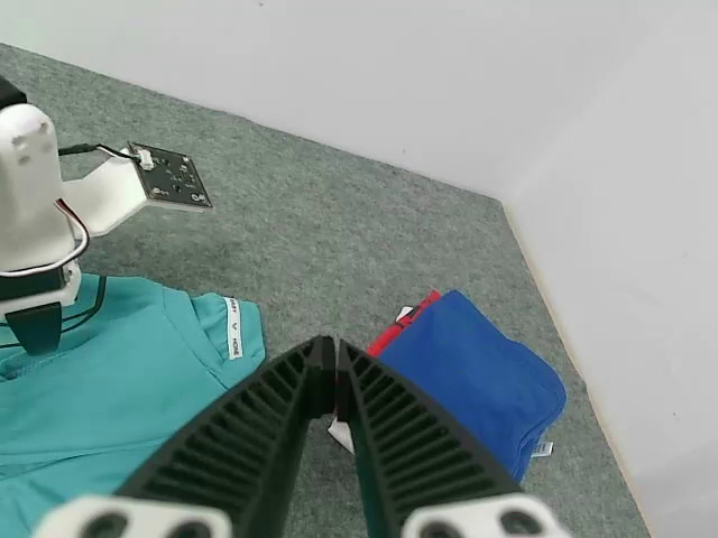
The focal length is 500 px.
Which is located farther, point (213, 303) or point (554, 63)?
point (554, 63)

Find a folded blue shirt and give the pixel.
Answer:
(477,376)

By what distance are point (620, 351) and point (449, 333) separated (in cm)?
23.3

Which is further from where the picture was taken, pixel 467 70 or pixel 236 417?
pixel 467 70

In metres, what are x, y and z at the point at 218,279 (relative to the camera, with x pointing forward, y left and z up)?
(0.428, 0.128, -0.009)

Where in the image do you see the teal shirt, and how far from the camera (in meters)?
(125,382), 0.329 meters

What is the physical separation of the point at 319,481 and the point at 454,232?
0.374 metres

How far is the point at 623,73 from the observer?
0.593m

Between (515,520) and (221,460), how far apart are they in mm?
49

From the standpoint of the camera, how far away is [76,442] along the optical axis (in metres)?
0.296

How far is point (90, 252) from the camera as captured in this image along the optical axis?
388 millimetres

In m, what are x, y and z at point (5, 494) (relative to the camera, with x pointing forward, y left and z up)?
(0.271, 0.198, -0.122)

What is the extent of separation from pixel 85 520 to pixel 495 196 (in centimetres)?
72.5

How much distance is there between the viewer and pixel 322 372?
0.401 ft

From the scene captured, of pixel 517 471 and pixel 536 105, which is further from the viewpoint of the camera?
pixel 536 105

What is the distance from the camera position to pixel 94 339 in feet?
1.109

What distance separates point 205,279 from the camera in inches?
16.62

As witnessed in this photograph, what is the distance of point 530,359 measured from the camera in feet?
1.479

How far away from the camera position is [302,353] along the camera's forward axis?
0.416 feet
